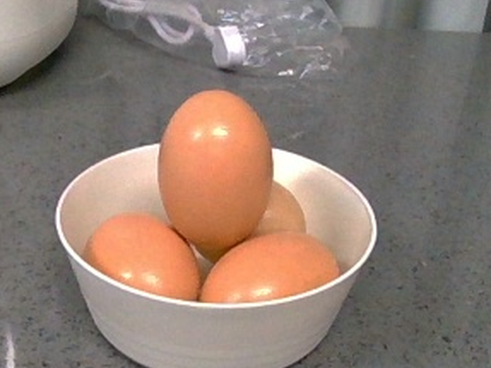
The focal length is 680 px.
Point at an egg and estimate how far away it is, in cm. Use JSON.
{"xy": [132, 249], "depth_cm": 24.3}
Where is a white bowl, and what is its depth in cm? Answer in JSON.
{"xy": [185, 339], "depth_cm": 21.9}
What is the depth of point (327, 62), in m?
0.52
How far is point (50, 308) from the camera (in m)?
0.28
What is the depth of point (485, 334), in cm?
26.6
